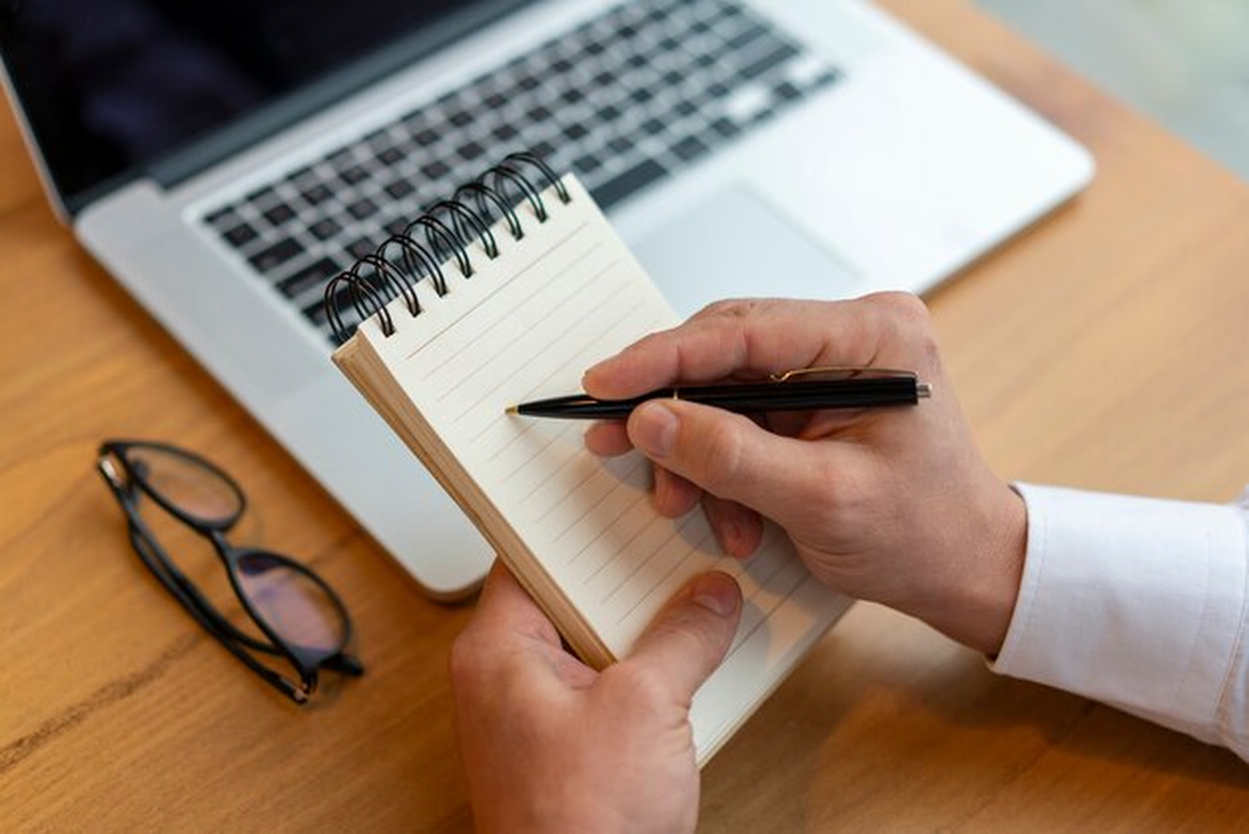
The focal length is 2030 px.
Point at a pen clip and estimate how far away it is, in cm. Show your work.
Pixel: (850, 376)
Edge pixels: (771, 374), (930, 386)
Span in pixels = √((930 - 771)² + (386 - 374)²) = 159 px
True span ≈ 4.4 cm
Depth = focal length · true span / span in pixels = 2030 · 4.4 / 159 = 56.2 cm
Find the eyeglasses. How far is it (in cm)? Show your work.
Pixel: (248, 569)
Edge pixels: (112, 441), (352, 675)
Span in pixels = √((352 - 112)² + (675 - 441)²) = 335 px
True span ≈ 10.3 cm
Depth = focal length · true span / span in pixels = 2030 · 10.3 / 335 = 62.4 cm
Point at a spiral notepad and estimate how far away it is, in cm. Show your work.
Pixel: (537, 477)
Edge pixels: (417, 220), (747, 711)
Span in pixels = √((747 - 417)² + (711 - 220)²) = 592 px
True span ≈ 16.3 cm
Depth = focal length · true span / span in pixels = 2030 · 16.3 / 592 = 55.9 cm
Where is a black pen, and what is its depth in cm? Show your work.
Pixel: (755, 396)
Edge pixels: (507, 412), (930, 388)
Span in pixels = √((930 - 507)² + (412 - 388)²) = 424 px
True span ≈ 11.5 cm
Depth = focal length · true span / span in pixels = 2030 · 11.5 / 424 = 55.1 cm
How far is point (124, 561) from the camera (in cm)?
63.0
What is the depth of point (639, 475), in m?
0.573
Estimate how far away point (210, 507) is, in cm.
64.4
